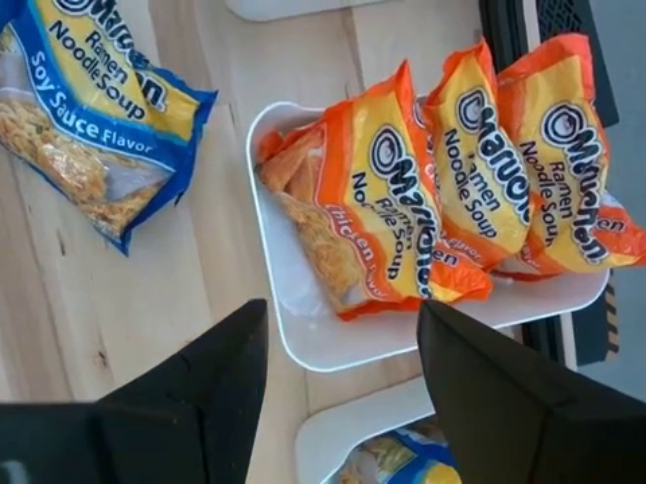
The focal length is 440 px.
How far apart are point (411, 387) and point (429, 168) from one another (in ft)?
0.557

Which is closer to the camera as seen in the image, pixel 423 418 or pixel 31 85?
pixel 31 85

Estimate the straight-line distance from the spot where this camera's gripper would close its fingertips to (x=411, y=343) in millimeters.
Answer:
142

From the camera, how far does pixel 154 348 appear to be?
0.923 ft

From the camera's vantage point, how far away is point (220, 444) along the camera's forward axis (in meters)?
0.066

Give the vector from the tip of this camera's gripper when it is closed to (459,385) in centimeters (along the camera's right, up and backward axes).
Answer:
(2.1, -0.8, 2.5)

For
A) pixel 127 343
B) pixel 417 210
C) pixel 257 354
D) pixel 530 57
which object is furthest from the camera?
pixel 127 343

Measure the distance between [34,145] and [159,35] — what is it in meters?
0.104

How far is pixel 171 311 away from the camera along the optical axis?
0.927 feet

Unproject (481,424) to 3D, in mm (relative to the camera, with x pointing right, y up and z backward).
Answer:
(27, -32, -77)

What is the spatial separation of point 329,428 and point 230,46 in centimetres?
25.5

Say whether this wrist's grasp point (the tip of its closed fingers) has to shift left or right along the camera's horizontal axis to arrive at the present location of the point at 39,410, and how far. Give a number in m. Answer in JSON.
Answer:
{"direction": "left", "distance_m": 0.028}

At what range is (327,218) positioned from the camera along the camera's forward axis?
0.247m

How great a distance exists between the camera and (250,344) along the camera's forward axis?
3.27 inches

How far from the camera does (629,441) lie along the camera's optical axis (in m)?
0.048

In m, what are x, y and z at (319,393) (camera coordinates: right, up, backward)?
(-0.003, -0.107, -0.309)

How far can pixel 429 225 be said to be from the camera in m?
0.211

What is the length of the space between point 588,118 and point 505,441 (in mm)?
210

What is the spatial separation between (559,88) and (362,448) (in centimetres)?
23.7

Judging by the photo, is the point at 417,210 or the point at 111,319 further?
the point at 111,319

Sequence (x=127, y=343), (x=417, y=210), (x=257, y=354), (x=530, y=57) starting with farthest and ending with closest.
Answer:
(x=127, y=343) → (x=530, y=57) → (x=417, y=210) → (x=257, y=354)

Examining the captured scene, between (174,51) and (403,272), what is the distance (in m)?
0.197

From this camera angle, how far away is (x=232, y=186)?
287 mm

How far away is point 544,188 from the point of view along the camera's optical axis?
256 mm

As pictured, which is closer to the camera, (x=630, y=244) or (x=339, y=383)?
(x=630, y=244)

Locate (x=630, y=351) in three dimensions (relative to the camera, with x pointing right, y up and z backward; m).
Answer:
(0.998, -0.357, -1.463)

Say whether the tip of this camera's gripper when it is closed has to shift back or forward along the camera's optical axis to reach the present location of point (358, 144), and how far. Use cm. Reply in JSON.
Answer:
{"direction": "forward", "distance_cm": 10.6}
